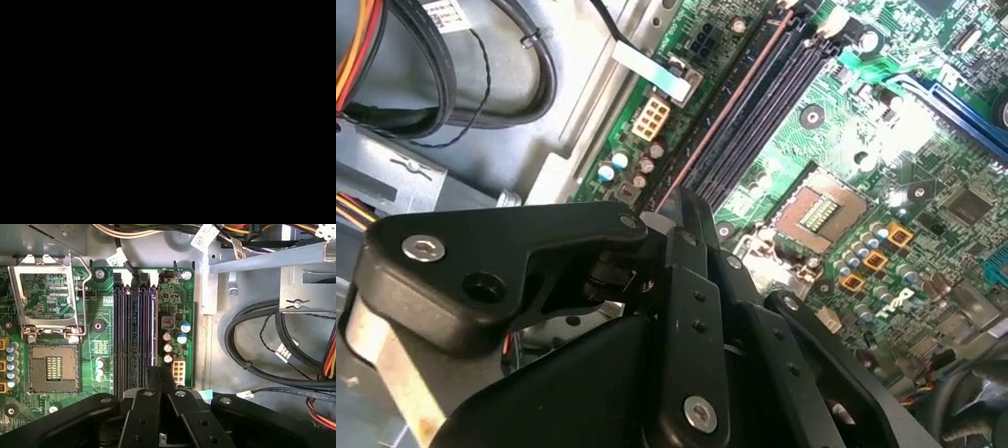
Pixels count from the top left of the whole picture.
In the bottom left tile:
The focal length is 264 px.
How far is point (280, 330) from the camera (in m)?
0.213
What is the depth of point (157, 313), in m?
0.218
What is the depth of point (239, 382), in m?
0.245
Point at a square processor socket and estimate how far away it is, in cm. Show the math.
Location: (54, 370)
Edges: (30, 369), (77, 369)
Apparent size = 77 − 30 = 47 px
True size ≈ 4.0 cm
Depth = focal length × true size ÷ apparent size = 264 × 4.0 ÷ 47 = 22.5 cm
